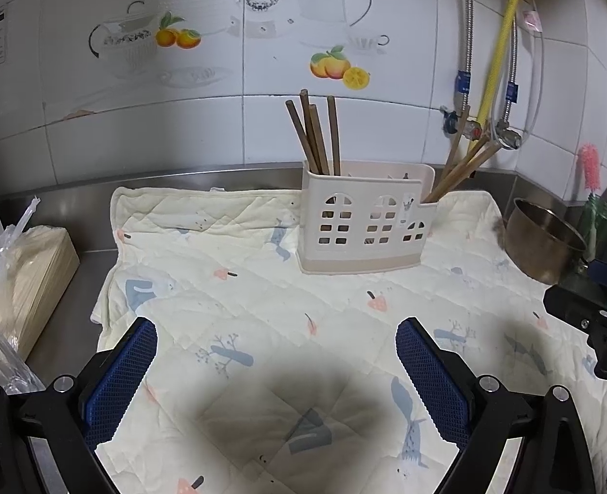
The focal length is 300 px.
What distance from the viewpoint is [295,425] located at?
0.230 m

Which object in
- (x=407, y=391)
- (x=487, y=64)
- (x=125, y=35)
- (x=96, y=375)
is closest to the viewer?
(x=96, y=375)

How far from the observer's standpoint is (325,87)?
41.0 cm

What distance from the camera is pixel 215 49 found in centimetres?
33.7

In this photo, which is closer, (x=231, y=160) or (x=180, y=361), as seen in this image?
(x=180, y=361)

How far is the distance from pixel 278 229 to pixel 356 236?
134 millimetres

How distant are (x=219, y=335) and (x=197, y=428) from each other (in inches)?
4.46

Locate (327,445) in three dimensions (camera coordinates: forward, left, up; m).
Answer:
(0.214, -0.024, -0.170)

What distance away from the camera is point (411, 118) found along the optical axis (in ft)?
1.545

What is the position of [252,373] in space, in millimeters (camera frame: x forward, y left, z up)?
(272, 48, -125)

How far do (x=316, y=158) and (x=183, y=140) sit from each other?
0.714 ft

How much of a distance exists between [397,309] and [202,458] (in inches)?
10.89

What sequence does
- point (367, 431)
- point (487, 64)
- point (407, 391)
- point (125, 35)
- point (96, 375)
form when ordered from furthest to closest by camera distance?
point (487, 64) > point (125, 35) > point (407, 391) > point (367, 431) > point (96, 375)

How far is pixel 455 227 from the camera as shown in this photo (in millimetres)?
542

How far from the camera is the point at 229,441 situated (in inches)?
8.21

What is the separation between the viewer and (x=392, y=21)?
36.5cm

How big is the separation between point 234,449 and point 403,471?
0.474 feet

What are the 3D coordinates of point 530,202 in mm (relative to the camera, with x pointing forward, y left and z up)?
(502, -497, 88)

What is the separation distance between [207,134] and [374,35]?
0.310 meters

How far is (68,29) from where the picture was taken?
23.9 centimetres

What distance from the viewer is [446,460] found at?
7.58 inches

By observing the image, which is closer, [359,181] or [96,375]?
[96,375]
